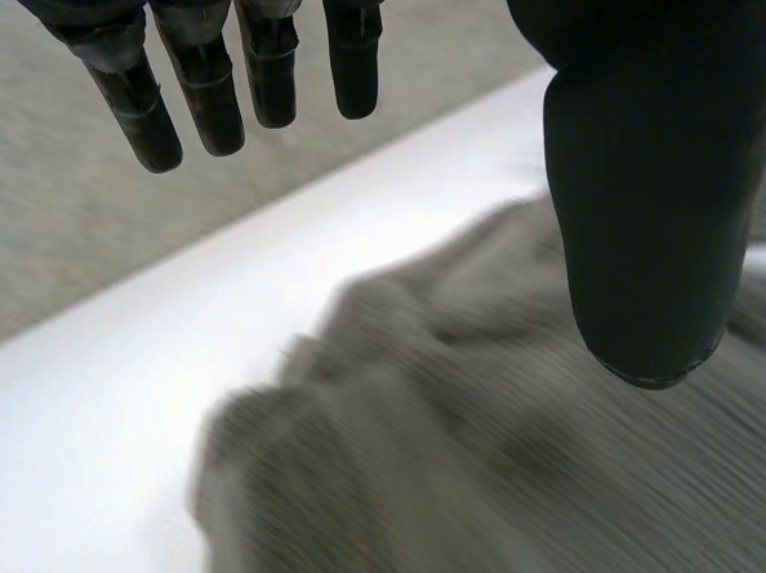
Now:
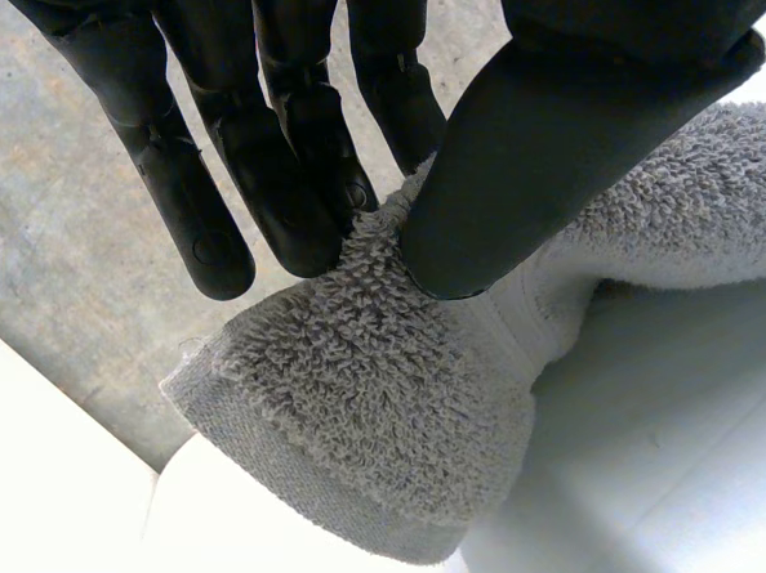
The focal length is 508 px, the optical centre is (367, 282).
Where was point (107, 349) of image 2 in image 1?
out of view
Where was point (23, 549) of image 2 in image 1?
out of view
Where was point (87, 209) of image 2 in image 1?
out of view
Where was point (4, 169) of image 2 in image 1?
out of view
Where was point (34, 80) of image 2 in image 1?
out of view
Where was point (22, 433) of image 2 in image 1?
out of view
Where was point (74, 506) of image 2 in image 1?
out of view
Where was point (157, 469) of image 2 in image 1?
out of view
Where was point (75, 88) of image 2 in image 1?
out of view
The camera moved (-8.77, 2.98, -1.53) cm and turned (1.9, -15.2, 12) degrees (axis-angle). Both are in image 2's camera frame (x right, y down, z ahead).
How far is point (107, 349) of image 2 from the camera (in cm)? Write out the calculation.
Match in image 1: out of view, so can't triangulate
Estimated depth ≈ 66.7 cm
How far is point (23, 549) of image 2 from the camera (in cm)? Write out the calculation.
Match in image 1: out of view, so can't triangulate
Estimated depth ≈ 43.2 cm
